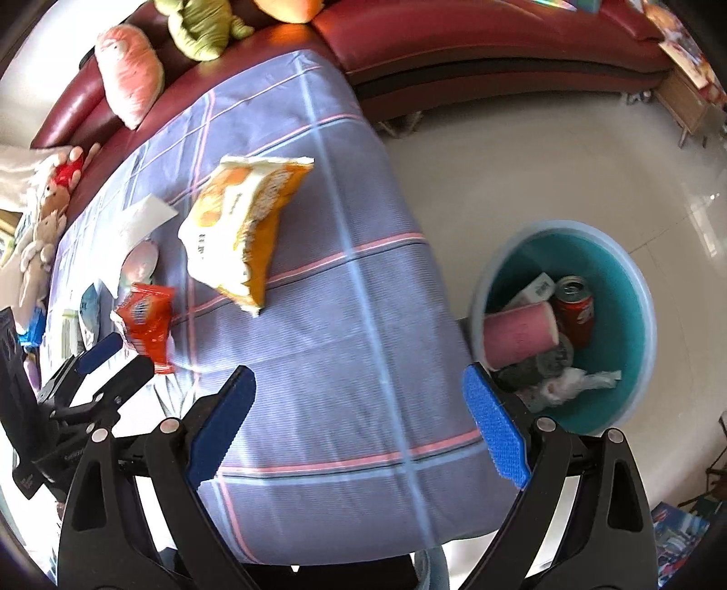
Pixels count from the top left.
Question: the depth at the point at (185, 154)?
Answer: about 0.316 m

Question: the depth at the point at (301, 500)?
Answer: about 0.164 m

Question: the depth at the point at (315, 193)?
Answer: about 0.229 m

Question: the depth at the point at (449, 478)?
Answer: about 0.148 m

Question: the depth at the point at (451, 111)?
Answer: about 0.813 m

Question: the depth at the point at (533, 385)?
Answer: about 0.270 m

